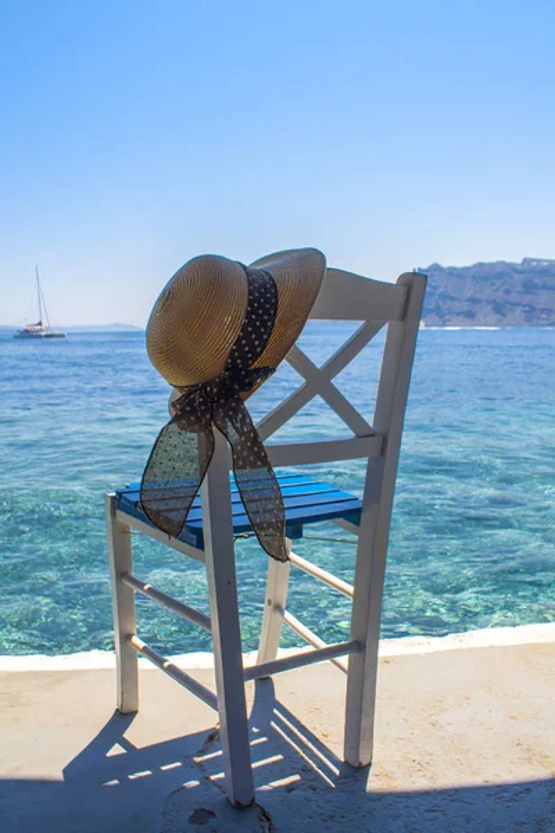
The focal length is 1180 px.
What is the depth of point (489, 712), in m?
2.304
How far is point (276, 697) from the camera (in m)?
2.391
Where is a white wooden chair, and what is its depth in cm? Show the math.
Position in the image: (299, 510)
Endpoints: (228, 793), (403, 276)
Span in pixels = √((403 − 228)² + (793 − 276)²) = 546 px
Physical span ≈ 93.9 cm
Depth = focal length × physical span ÷ span in pixels = 1180 × 93.9 ÷ 546 = 202.9 cm
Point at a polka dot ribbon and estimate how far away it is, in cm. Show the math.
Position in the image: (232, 422)
Endpoints: (176, 536), (260, 270)
Span in pixels = √((260 − 176)² + (536 − 270)²) = 279 px
Physical span ≈ 44.4 cm
Depth = focal length × physical span ÷ span in pixels = 1180 × 44.4 ÷ 279 = 187.8 cm
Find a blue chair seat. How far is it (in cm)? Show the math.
Position in the image: (296, 503)
Endpoints: (118, 508), (360, 503)
Span in pixels = √((360 − 118)² + (508 − 503)²) = 242 px
Physical span ≈ 43.2 cm
Depth = focal length × physical span ÷ span in pixels = 1180 × 43.2 ÷ 242 = 210.6 cm
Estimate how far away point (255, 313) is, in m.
1.835
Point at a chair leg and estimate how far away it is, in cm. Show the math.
Position in the image: (225, 629)
Endpoints: (217, 432), (239, 804)
Span in pixels = √((239 − 217)² + (804 − 432)²) = 373 px
Physical span ≈ 60.5 cm
Depth = focal length × physical span ÷ span in pixels = 1180 × 60.5 ÷ 373 = 191.4 cm
